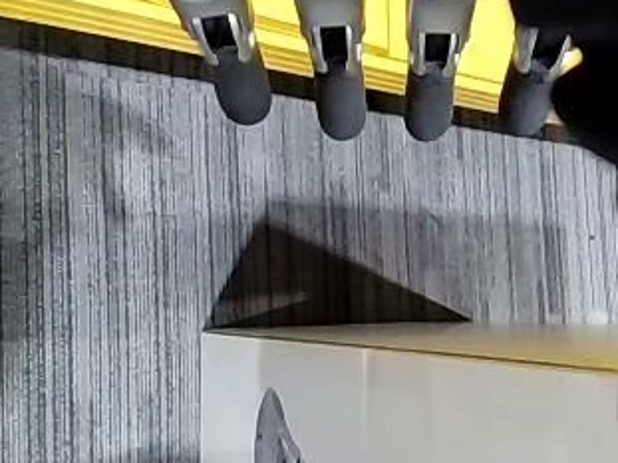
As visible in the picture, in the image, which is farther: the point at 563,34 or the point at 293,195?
the point at 293,195

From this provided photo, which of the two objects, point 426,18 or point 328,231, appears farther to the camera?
point 328,231

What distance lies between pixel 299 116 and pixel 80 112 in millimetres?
209

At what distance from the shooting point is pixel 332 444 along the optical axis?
0.347 meters

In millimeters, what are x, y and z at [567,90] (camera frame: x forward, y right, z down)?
(62, 28, -15)

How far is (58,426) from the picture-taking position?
1.948 feet

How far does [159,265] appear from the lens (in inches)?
24.86

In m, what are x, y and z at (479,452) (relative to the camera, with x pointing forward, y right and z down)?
(0.234, 0.070, 0.091)

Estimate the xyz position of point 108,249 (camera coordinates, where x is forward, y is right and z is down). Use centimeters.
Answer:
(62.1, -18.8, 1.9)

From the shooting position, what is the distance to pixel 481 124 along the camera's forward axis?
73.9 cm

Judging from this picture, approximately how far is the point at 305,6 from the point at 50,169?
0.528 metres

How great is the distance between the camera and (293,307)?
0.654 m

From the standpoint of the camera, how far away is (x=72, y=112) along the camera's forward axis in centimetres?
62.3

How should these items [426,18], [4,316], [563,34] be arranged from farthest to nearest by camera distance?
1. [4,316]
2. [426,18]
3. [563,34]

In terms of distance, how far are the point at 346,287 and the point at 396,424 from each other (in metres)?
0.382

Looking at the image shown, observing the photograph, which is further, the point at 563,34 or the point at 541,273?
the point at 541,273

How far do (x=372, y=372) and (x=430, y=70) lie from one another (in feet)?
0.634

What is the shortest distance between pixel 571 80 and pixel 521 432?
0.613 ft

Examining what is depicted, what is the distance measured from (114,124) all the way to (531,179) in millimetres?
489

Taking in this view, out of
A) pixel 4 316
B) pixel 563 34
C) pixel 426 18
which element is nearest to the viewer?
pixel 563 34

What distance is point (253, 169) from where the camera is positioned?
2.169 ft

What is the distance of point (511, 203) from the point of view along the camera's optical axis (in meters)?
0.743

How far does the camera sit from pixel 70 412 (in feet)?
1.961
